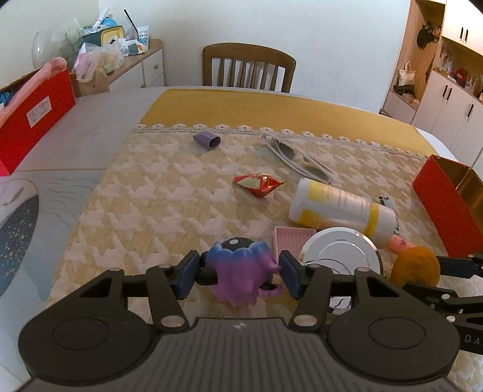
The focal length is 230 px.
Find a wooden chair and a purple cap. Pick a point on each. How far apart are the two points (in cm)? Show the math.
Wooden chair: at (248, 52), depth ≈ 86.1 cm
Purple cap: at (208, 140), depth ≈ 28.8 cm
Offset across the image ≈ 59.9 cm
Depth offset = 86.1 − 28.8 = 57.3 cm
Straight-line distance = √(offset across the image² + depth offset²) = √(59.9² + 57.3²) = 82.9 cm
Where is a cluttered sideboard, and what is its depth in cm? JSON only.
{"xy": [133, 60], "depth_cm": 61.5}
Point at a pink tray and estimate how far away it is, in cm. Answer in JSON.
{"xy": [290, 238], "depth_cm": 20.7}
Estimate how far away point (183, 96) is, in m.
0.421
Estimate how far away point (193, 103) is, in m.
0.396
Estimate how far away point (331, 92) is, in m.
1.079
